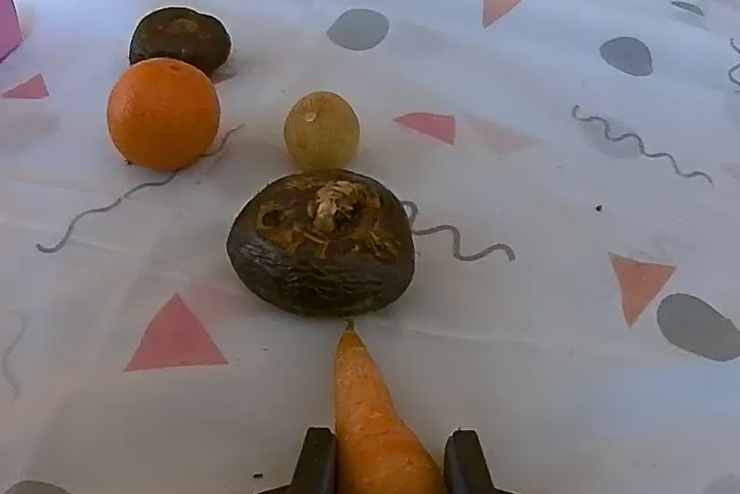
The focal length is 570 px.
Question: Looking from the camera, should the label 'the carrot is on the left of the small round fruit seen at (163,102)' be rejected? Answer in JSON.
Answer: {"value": "yes"}

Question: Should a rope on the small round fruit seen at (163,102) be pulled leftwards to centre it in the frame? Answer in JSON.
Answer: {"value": "no"}

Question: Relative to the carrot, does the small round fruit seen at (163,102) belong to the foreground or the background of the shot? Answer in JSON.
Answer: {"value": "the background"}

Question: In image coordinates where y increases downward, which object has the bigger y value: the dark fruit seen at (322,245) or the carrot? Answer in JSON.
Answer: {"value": "the carrot"}

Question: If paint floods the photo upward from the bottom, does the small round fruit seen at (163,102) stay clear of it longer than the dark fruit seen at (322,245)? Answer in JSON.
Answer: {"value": "yes"}

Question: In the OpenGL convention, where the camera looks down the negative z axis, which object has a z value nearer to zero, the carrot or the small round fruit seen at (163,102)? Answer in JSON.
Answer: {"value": "the carrot"}

